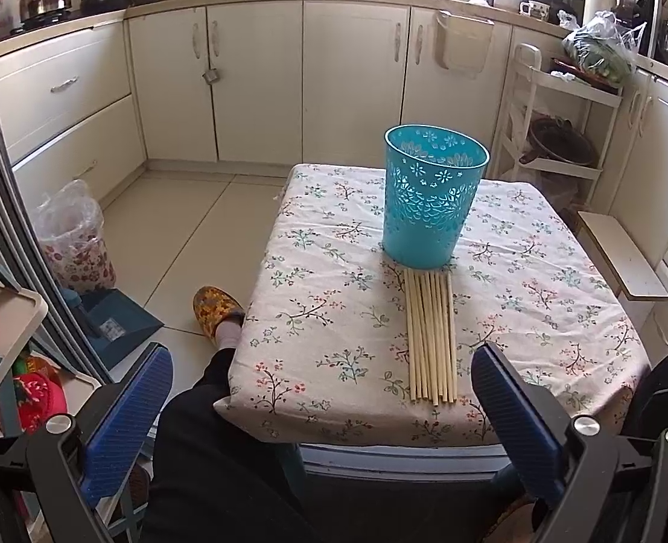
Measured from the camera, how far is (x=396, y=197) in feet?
1.43

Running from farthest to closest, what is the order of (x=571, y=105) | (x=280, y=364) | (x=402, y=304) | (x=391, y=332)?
1. (x=571, y=105)
2. (x=402, y=304)
3. (x=391, y=332)
4. (x=280, y=364)

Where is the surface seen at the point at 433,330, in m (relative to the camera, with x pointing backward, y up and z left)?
(-0.397, -0.066, -0.110)

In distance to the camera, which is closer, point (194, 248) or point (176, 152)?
point (194, 248)

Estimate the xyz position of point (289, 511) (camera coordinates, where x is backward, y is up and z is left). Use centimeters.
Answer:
(-28.3, -21.9, 3.8)

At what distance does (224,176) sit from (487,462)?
4.690ft

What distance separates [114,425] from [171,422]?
1.025ft

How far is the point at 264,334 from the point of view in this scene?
1.257 ft

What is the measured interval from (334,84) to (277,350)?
44.39 inches

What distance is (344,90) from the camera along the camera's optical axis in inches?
48.08

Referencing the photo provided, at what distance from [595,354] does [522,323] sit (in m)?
0.11

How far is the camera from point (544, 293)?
45.0 cm

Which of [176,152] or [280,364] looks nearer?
[280,364]

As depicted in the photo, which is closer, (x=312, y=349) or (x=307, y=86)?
(x=312, y=349)

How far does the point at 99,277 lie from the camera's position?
927mm

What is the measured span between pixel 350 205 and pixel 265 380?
13.42 inches

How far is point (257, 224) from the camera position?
50.34 inches

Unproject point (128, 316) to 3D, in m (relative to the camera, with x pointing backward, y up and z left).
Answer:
(-0.907, -0.133, 0.562)

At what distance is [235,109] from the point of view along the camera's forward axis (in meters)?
1.31

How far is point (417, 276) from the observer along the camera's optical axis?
1.543 ft

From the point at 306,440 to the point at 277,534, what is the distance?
10.0cm

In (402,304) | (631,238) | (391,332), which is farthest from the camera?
(631,238)

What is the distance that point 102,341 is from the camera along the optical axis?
815 millimetres
